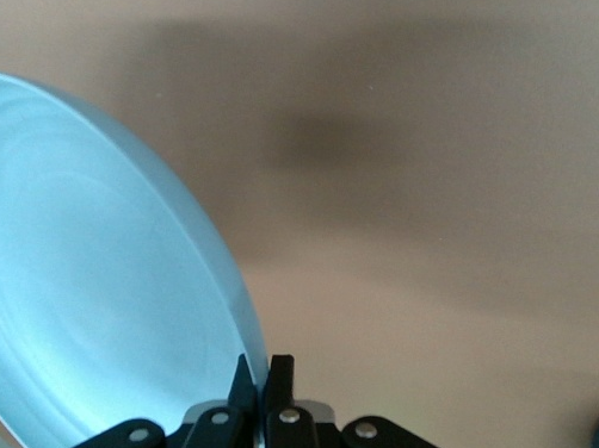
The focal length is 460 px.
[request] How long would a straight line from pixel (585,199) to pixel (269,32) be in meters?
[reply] 0.22
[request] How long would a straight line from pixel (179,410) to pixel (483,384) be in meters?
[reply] 0.30
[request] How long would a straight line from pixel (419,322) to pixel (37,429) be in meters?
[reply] 0.28
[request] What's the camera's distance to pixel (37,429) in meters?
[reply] 0.22
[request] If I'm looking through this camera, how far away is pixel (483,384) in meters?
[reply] 0.41
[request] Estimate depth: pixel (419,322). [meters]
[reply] 0.39
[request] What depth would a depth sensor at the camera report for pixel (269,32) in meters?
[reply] 0.28
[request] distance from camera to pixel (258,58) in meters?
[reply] 0.30
